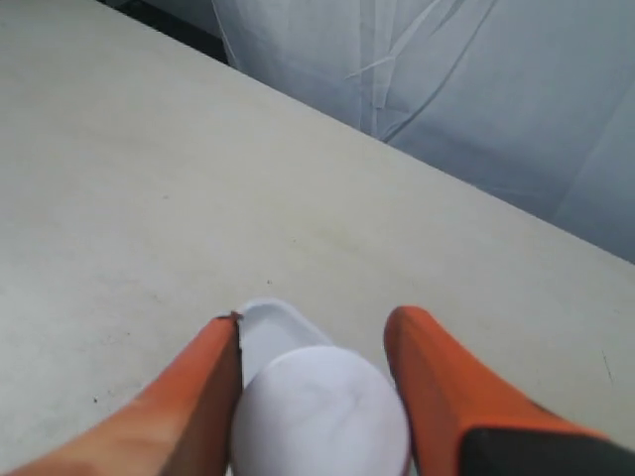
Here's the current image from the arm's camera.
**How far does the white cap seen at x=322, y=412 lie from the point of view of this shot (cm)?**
9.8 cm

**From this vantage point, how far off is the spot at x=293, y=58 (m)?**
0.645 m

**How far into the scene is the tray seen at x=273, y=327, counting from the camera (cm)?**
40.0 cm

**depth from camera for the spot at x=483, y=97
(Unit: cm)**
53.2 cm

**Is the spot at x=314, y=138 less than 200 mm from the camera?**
nope

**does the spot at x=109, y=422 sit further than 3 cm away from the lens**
yep

